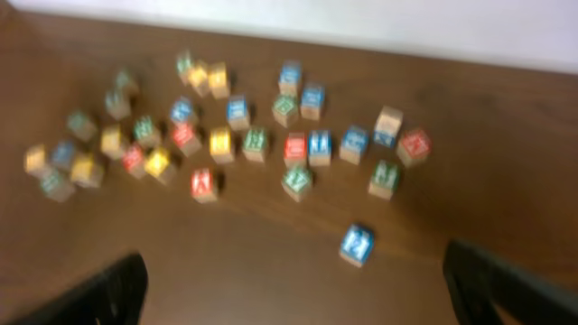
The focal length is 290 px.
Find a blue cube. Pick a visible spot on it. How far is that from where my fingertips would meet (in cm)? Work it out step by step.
Where the fingertips would meet: at (285, 268), depth ≈ 9.5 cm
Blue cube: at (356, 244), depth ≈ 34.7 cm
Forward = object depth - fingertip depth = 34.7 - 9.5 = 25.2 cm
Right of the fingertips ≈ 8.3 cm
Down from the fingertips ≈ 6.4 cm
Straight-line distance = sqrt(forward^2 + right^2 + down^2) = sqrt(25.2^2 + 8.3^2 + 6.4^2) = 27.3 cm
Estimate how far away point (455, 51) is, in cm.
48.3
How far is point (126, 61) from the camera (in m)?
0.607
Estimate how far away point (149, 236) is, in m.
0.420
